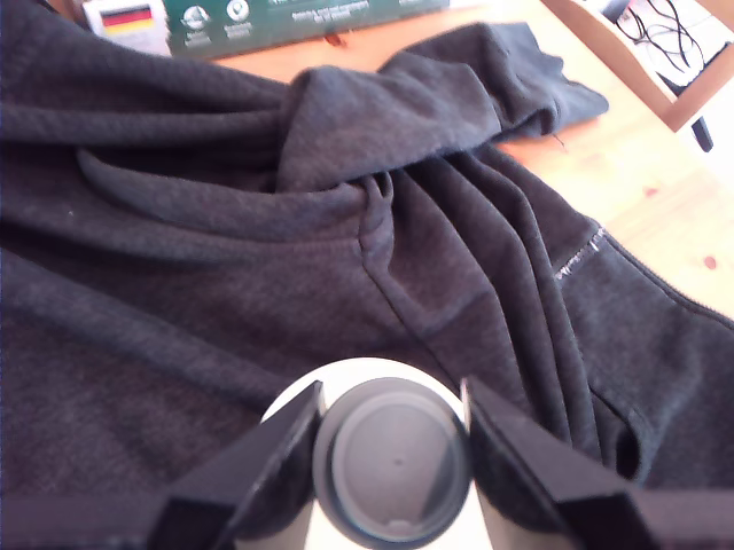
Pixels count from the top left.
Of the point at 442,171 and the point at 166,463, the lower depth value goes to the point at 166,463.
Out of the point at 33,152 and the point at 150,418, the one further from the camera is the point at 33,152.
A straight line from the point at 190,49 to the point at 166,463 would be 272 millimetres long.
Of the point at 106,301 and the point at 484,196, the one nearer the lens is the point at 106,301.
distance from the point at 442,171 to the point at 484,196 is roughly 34 millimetres
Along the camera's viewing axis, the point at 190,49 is 357 millimetres out.
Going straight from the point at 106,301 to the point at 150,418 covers 59 millimetres.
